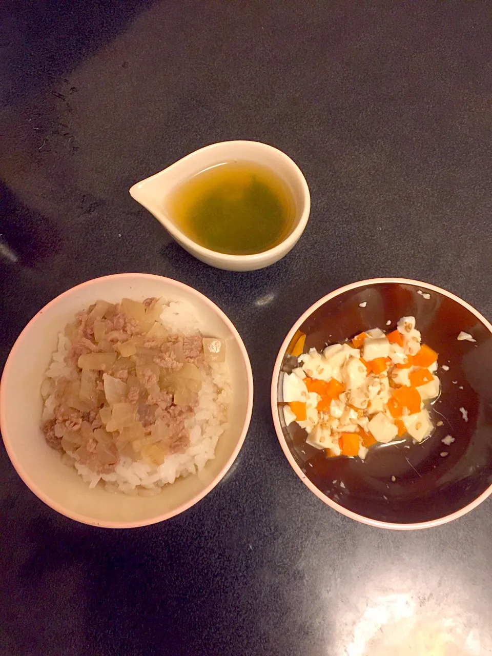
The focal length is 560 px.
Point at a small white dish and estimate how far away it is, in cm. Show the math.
Position in the image: (212, 158)
Opposite edges: (130, 189), (309, 205)
Size in the image = √((309 − 130)² + (205 − 189)²) = 180 px
Physical size ≈ 10.2 cm
Depth = focal length × physical size ÷ size in the image = 560 × 10.2 ÷ 180 = 31.7 cm
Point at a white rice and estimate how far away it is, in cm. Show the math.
Position in the image: (196, 425)
Opposite edges: (94, 487), (213, 363)
Size in the image = √((213 − 94)² + (487 − 363)²) = 172 px
Physical size ≈ 9.6 cm
Depth = focal length × physical size ÷ size in the image = 560 × 9.6 ÷ 172 = 31.3 cm
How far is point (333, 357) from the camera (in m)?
0.323
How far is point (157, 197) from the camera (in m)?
0.317
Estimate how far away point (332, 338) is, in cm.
33.4
